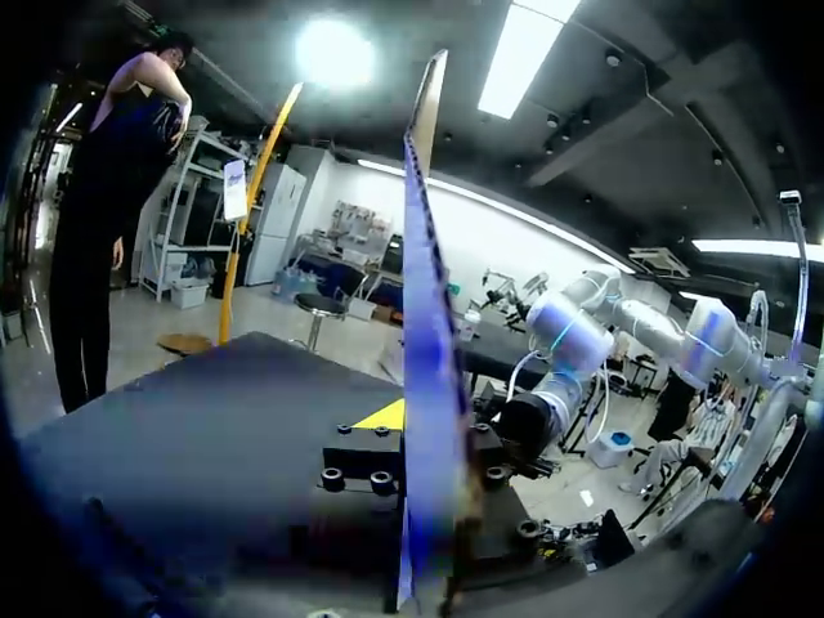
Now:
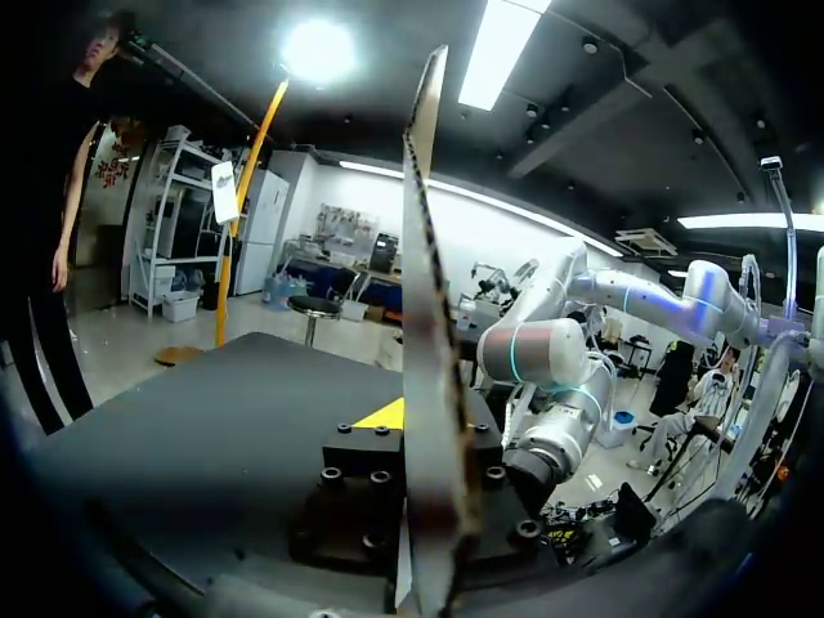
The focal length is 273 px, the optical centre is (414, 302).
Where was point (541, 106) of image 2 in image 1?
[562, 117]
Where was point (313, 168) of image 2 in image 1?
[331, 164]
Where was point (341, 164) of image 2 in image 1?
[359, 162]
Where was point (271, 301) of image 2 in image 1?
[280, 294]
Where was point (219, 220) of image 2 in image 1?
[227, 217]
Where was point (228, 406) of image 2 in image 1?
[221, 406]
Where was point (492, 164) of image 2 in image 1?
[510, 172]
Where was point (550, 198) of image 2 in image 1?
[566, 210]
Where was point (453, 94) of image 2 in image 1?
[473, 100]
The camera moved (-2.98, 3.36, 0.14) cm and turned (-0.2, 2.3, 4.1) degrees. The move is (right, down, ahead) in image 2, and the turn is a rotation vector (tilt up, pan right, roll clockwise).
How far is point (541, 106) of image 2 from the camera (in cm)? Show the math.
Match in image 1: (562, 117)
Lens distortion: too large to triangulate
Depth ≈ 238.2 cm
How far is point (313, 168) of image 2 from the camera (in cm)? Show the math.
Match in image 1: (331, 164)
Lens distortion: too large to triangulate
Depth ≈ 448.7 cm
